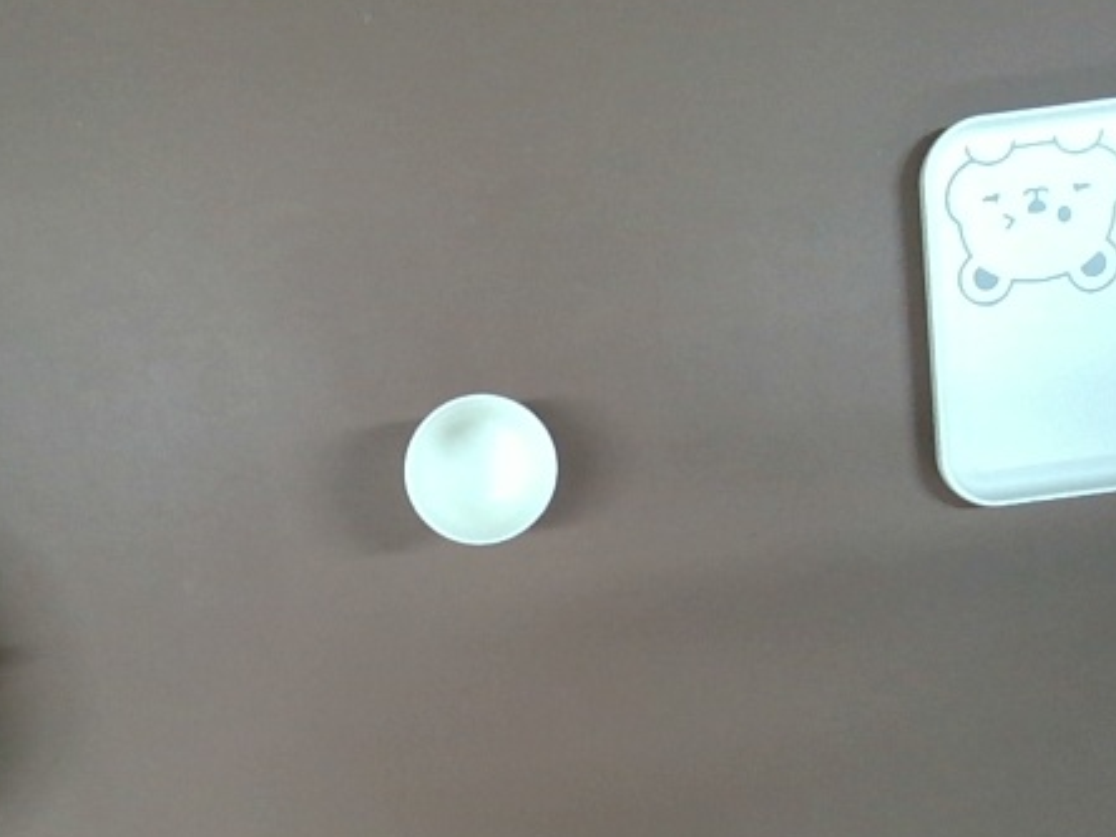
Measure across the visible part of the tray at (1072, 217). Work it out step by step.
True size ≈ 22.1 cm
Edge pixels: (1067, 106), (1089, 493)
Apparent size = √((1089 − 1067)² + (493 − 106)²) = 388 px
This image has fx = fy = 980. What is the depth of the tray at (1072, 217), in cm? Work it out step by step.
Distance from the camera = focal length × true size ÷ apparent size = 980 × 22.1 ÷ 388 = 55.8 cm
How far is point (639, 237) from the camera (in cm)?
56.4
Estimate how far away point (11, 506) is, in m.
0.588
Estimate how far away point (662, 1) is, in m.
0.547
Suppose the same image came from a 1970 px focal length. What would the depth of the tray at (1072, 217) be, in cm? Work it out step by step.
Distance from the camera = focal length × true size ÷ apparent size = 1970 × 22.1 ÷ 388 = 112.2 cm
